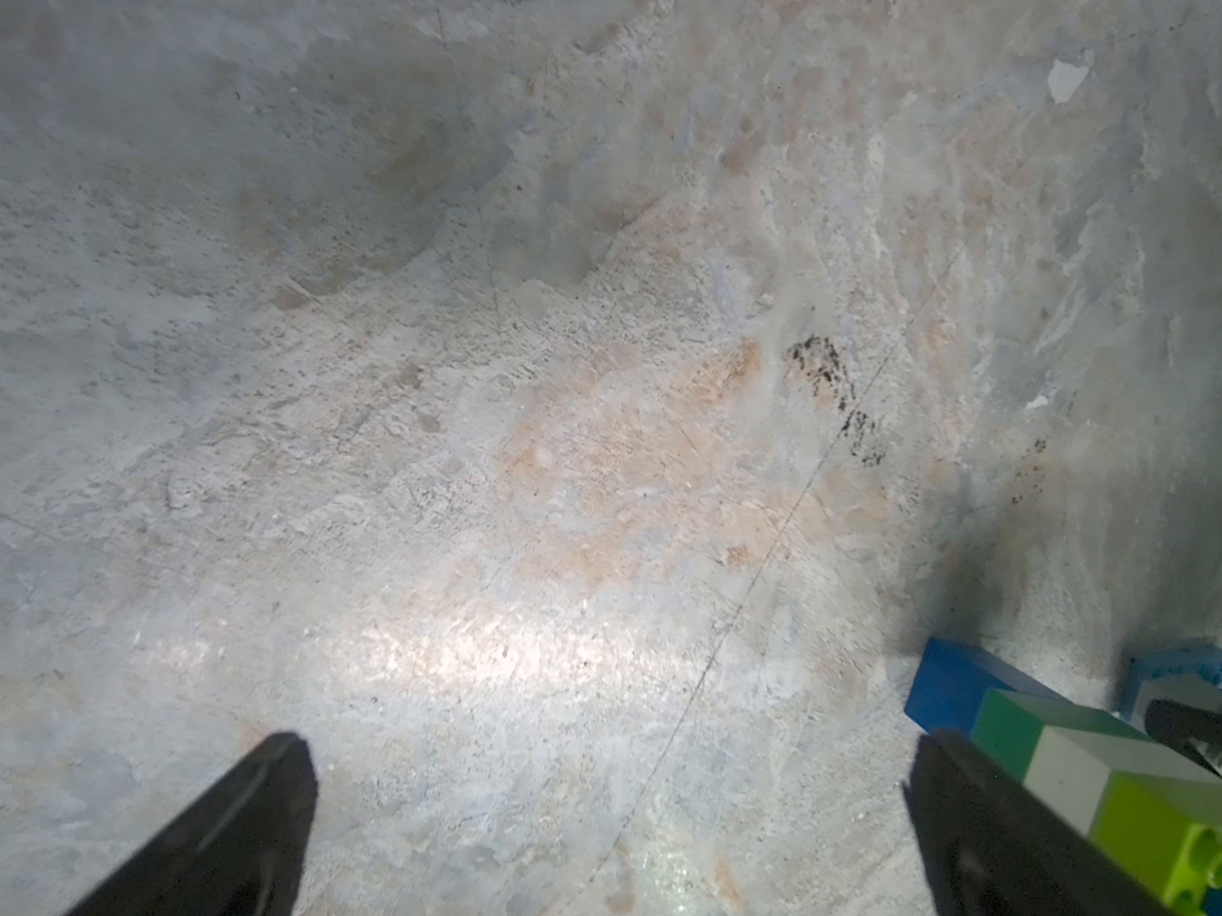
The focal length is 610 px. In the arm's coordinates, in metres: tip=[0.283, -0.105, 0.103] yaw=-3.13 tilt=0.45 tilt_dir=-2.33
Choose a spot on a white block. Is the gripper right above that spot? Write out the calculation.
White block: pixel (1074, 761)
Spot straight below the gripper: (509, 536)
Error right in the picture ≈ 0.153 m
Error up in the picture ≈ -0.060 m
Picture right, in the arm's axes = (cos(yaw), sin(yaw)) = (cos(-3.13), sin(-3.13)) = (-1.000, -0.012)
Picture up, in the arm's axes = (-sin(yaw), cos(yaw)) = (0.012, -1.000)
Move = error right × picture right + error up × picture up = 0.153 × (-1.000, -0.012) + (-0.060) × (0.012, -1.000) = (-0.154, 0.058) m
Goal = tip + move = (0.283, -0.105) + (-0.154, 0.058) = (0.129, -0.047) m
Length of the move = √((-0.154)² + 0.058²) = 0.165 m
Lined up (within 0.02 m)? 0.165 ≥ 0.02, so no
